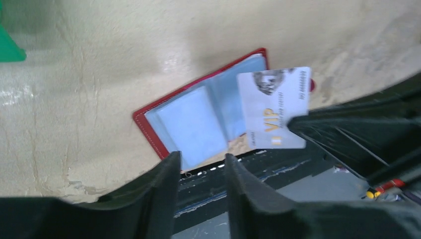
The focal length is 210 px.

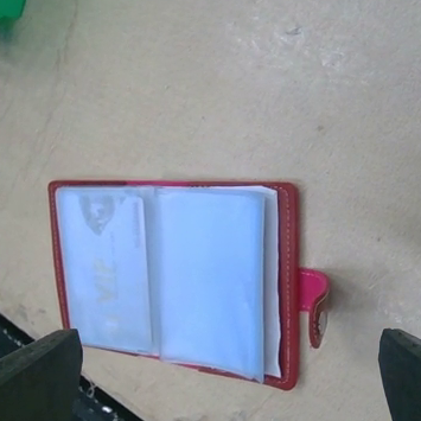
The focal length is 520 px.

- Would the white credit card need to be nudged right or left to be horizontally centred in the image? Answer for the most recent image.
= right
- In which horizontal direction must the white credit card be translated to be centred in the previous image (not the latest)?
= left
